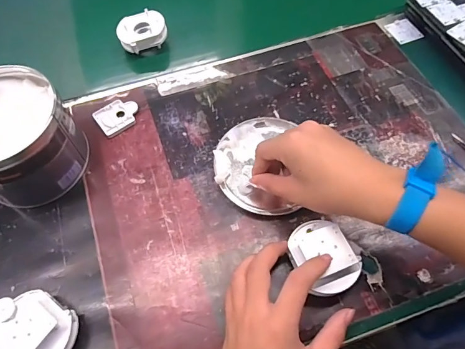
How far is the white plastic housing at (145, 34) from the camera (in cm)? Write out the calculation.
Opposite edges: (119, 40), (165, 22)
Real size ≈ 7.4 cm
Size in the image = sqrt((165 - 119)^2 + (40 - 22)^2) = 49 px
Focal length ≈ 360 px
Distance from the camera = focal length * real size / size in the image = 360 * 7.4 / 49 = 54.4 cm
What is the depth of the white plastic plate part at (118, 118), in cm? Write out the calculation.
Opposite edges: (99, 126), (137, 104)
Real size ≈ 5.9 cm
Size in the image = sqrt((137 - 99)^2 + (126 - 104)^2) = 44 px
Distance from the camera = focal length * real size / size in the image = 360 * 5.9 / 44 = 48.3 cm
